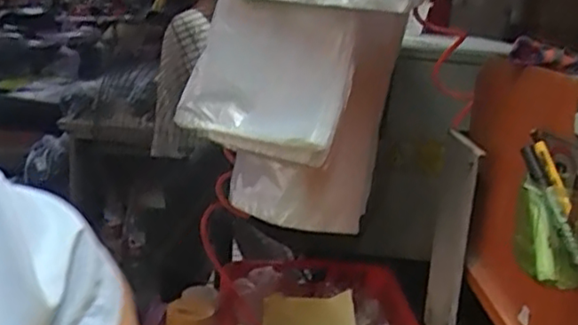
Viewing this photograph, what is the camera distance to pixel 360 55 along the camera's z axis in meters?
1.033

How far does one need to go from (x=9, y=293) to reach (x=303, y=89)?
56.4cm

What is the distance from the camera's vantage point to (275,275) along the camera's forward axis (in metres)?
1.379

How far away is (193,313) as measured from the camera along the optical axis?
1126 millimetres

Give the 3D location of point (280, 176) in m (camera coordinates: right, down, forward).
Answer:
(-0.012, 0.018, 0.879)

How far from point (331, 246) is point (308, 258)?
0.232 ft

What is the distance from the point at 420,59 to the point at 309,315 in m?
0.536

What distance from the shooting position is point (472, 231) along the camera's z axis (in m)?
0.975

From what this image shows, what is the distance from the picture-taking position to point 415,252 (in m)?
1.628

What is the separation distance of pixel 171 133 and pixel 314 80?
179.9cm

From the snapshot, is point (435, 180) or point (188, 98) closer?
point (188, 98)

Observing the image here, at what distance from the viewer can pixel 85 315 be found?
389mm

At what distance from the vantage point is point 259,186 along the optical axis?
3.014ft

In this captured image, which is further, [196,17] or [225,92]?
[196,17]

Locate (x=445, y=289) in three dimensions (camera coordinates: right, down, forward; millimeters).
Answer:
(259, 209, 1110)

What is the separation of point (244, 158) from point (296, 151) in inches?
4.65

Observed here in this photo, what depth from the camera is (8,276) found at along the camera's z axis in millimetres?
338

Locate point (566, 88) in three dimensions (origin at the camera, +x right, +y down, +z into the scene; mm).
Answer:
(275, -74, 663)

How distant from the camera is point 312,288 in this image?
1.348 meters

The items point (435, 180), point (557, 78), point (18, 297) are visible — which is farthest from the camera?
point (435, 180)

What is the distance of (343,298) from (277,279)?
0.535ft

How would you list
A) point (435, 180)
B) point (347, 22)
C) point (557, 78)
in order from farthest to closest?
point (435, 180) → point (347, 22) → point (557, 78)

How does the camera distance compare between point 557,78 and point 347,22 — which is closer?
point 557,78
